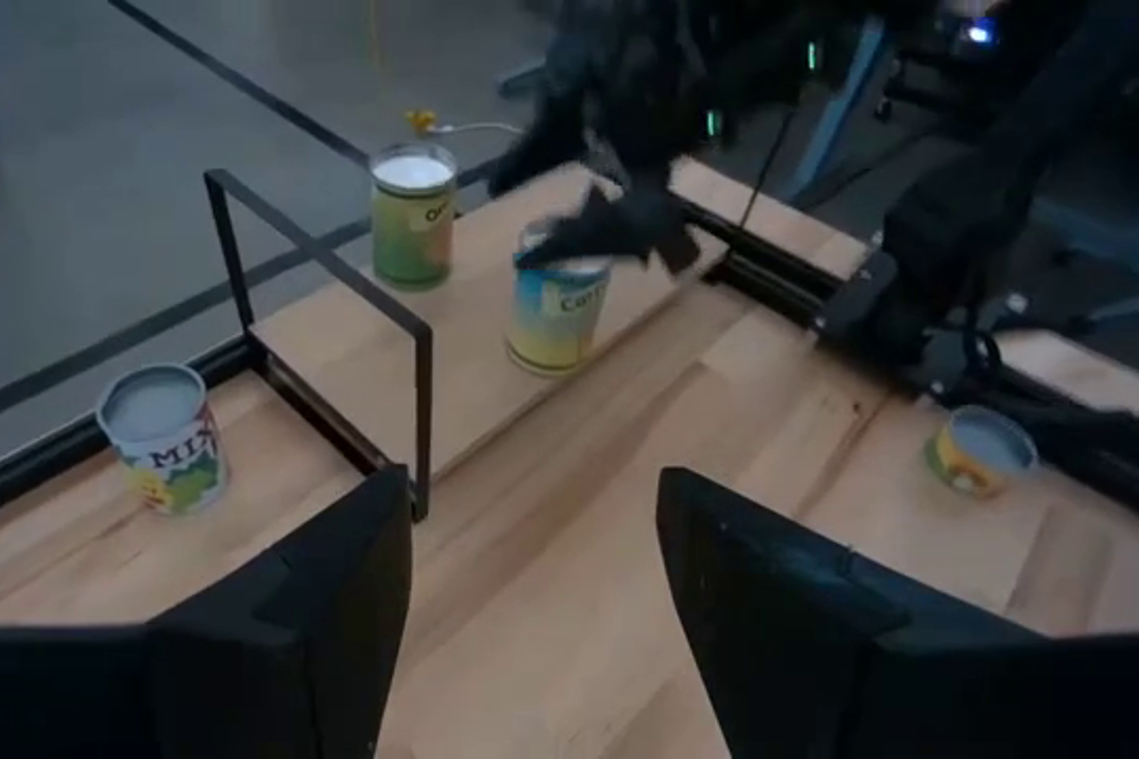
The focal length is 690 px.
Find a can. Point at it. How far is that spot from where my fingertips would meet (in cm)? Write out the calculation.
Where the fingertips would meet: pixel (546, 505), depth ≈ 11.0 cm
Can: pixel (152, 414), depth ≈ 42.4 cm
Ahead = object depth − fingertip depth = 42.4 − 11.0 = 31.4 cm
Right of the fingertips ≈ -21.6 cm
Down from the fingertips ≈ -0.1 cm
Distance = √(ahead² + right² + down²) = √(31.4² + (-21.6)² + (-0.1)²) = 38.1 cm
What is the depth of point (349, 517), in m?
0.084
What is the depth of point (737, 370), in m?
0.608
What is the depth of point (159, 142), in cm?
239.0
